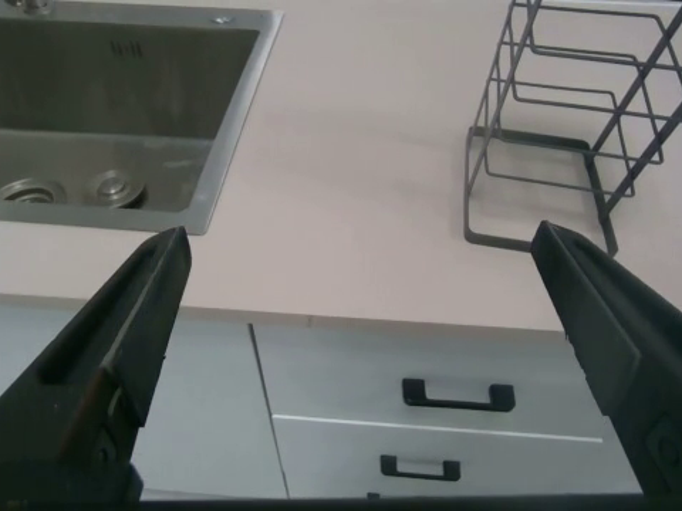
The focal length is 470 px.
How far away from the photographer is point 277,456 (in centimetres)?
61.9

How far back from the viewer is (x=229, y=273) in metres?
0.342

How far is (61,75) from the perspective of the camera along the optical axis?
2.054 ft

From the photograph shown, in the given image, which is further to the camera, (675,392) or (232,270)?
(232,270)

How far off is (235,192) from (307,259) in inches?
3.66

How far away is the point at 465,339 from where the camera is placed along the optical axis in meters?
0.347

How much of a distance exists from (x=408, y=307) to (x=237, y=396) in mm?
223

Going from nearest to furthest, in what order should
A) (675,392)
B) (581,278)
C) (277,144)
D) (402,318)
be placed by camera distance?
(675,392) < (581,278) < (402,318) < (277,144)

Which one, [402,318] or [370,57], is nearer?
[402,318]

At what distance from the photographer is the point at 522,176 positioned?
0.415 metres

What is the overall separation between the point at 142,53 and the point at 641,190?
596mm

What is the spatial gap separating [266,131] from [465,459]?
0.465m

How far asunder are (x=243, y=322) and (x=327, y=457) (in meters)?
0.360

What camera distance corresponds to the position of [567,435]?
50.6 cm

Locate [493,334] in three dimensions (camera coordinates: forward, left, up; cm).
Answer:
(33.3, -10.9, -5.7)

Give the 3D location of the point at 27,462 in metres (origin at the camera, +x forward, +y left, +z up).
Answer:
(0.063, 0.044, -0.029)

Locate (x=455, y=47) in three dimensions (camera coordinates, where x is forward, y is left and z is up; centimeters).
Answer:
(53.4, -13.0, 23.8)

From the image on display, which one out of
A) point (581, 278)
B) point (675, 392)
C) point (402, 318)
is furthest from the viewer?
point (402, 318)

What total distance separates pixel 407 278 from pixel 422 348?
0.191ft

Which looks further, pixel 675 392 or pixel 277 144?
pixel 277 144

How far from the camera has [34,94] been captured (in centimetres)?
64.8

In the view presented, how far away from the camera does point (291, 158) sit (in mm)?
417

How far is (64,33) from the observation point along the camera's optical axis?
0.586 m
